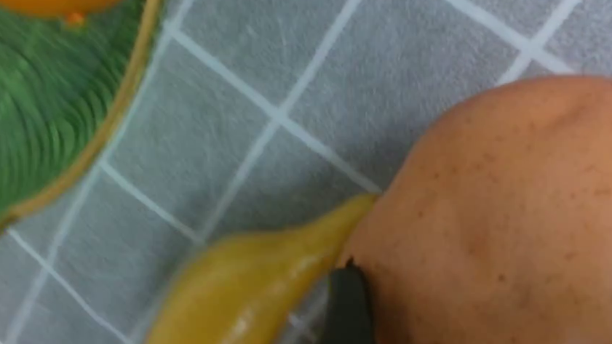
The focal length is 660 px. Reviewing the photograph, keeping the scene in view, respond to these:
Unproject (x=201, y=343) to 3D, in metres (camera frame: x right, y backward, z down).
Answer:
(-0.026, -0.165, 0.043)

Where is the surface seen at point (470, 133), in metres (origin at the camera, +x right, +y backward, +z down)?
(0.027, -0.110, -0.006)

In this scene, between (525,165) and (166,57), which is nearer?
(525,165)

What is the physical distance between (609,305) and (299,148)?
0.313 ft

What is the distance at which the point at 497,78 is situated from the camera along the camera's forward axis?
0.490ft

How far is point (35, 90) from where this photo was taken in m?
0.202

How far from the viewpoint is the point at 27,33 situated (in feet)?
0.649

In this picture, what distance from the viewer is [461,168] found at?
0.108m

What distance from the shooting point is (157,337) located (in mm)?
170

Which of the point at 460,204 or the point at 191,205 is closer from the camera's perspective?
the point at 460,204

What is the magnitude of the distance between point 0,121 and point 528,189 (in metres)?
0.174

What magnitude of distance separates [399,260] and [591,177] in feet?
0.104

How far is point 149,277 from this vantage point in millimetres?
208

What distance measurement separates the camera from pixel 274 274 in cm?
16.3

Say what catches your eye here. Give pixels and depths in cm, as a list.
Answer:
- potato (550, 212): 9.7 cm

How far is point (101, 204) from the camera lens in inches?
8.18

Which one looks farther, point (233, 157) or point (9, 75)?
point (9, 75)

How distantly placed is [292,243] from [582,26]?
81 millimetres
